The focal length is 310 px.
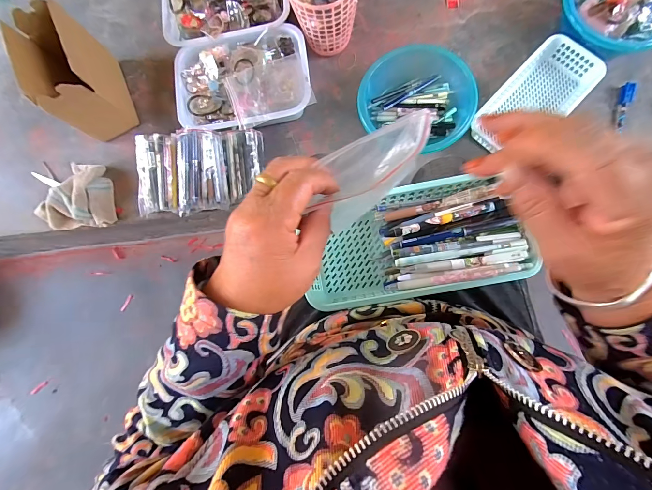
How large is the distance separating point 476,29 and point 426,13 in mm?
121

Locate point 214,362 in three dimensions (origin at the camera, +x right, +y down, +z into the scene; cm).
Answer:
(-7.7, 8.1, 21.7)

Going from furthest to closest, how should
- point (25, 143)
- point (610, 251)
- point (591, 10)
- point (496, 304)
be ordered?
point (25, 143), point (591, 10), point (496, 304), point (610, 251)

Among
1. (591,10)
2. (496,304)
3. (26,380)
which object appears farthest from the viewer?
(26,380)

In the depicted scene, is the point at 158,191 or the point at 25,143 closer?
the point at 158,191

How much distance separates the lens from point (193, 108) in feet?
2.25

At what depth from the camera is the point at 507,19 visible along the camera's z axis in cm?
71.0

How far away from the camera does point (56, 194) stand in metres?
0.69

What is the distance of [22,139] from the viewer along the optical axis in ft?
2.63

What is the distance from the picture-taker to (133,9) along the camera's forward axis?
814mm

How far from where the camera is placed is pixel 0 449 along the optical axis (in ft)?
2.88

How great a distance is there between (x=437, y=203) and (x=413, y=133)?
16.9 cm

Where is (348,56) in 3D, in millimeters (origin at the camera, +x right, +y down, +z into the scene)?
(52, -435, 728)

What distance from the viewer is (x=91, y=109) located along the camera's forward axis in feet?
2.10

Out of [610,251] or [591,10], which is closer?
[610,251]

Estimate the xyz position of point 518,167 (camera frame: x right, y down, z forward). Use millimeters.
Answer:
(103, -41, 167)

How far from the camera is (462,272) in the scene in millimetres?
345

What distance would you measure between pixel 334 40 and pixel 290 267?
65.4 cm

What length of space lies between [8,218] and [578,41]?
4.553 feet

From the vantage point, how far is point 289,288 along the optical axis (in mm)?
209

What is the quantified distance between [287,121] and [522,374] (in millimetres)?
659

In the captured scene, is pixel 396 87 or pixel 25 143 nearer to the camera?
pixel 396 87

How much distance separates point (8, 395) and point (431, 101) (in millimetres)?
1346
